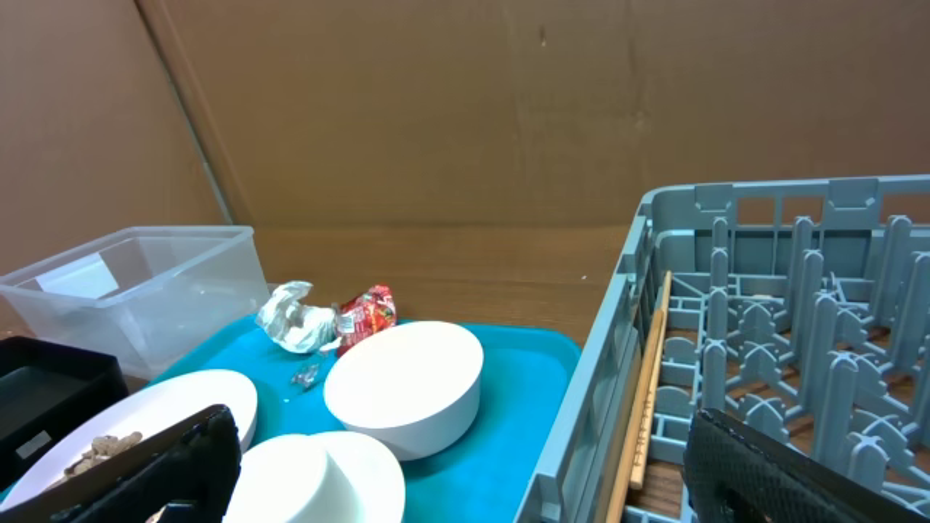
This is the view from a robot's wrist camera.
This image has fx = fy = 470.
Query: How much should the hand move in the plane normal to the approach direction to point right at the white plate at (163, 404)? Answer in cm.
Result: It's 28 centimetres to the left and 23 centimetres down in the gripper's frame.
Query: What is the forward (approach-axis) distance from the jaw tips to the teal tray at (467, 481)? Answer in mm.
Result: About 148 millimetres.
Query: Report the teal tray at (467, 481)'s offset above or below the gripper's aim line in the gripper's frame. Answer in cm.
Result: The up/down move of the end effector in its own frame that lines it up with the teal tray at (467, 481) is 19 centimetres down.
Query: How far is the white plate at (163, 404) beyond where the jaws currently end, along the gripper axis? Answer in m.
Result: Roughly 0.27 metres ahead of the tips.
